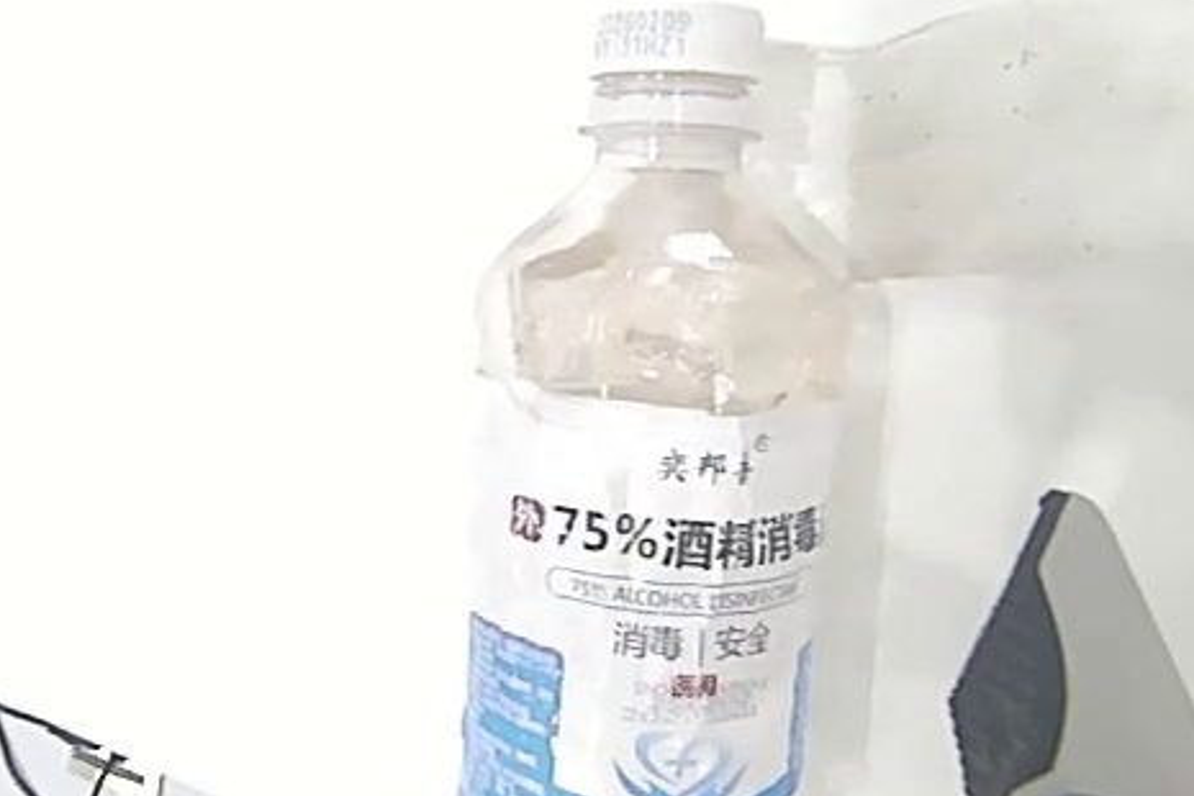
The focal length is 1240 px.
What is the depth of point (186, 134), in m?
0.293
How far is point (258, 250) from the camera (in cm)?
29.1
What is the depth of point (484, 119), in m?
0.262
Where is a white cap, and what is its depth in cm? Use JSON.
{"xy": [638, 39], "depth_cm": 19.7}
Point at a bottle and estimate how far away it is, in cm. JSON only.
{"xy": [661, 332], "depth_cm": 19.7}
